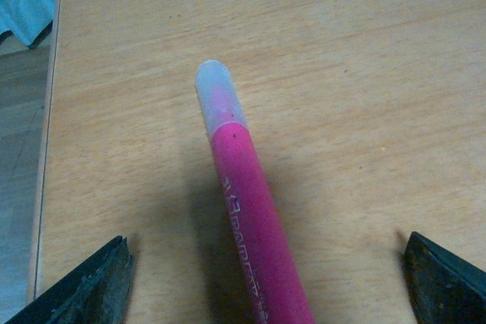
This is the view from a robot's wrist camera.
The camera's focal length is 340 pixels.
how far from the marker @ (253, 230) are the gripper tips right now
approximately 13 mm
